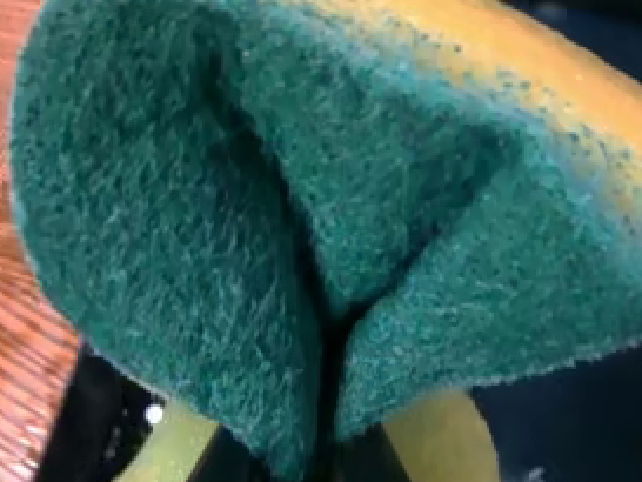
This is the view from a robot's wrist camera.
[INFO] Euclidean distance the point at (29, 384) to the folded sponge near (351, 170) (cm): 27.4
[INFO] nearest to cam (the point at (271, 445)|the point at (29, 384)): point at (271, 445)
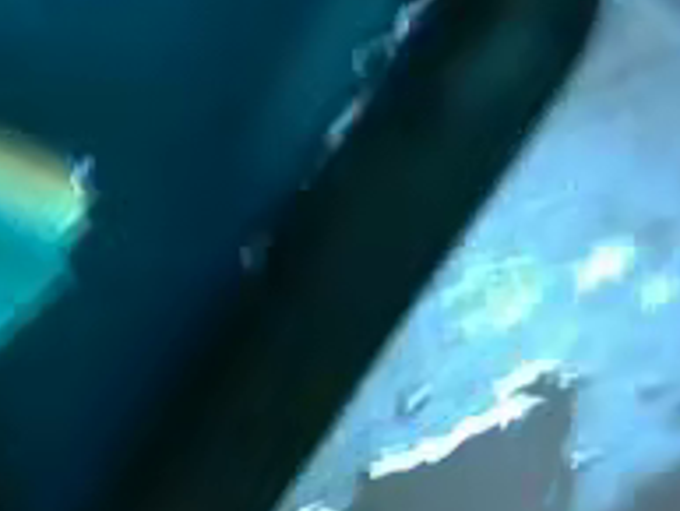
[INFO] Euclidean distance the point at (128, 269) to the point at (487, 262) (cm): 7.9
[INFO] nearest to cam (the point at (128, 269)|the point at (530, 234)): point at (128, 269)
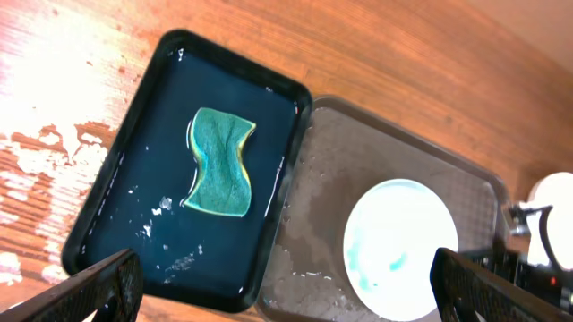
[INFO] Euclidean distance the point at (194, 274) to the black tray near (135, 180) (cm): 12.0
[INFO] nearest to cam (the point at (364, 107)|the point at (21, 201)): point at (21, 201)
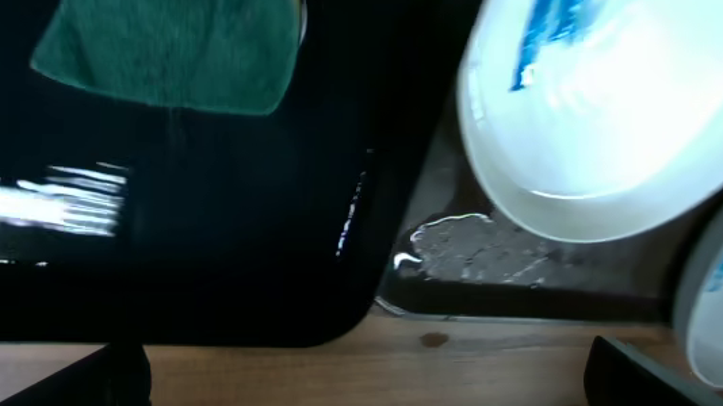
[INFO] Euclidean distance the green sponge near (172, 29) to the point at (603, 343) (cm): 12.8
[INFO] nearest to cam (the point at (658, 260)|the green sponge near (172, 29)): green sponge near (172, 29)
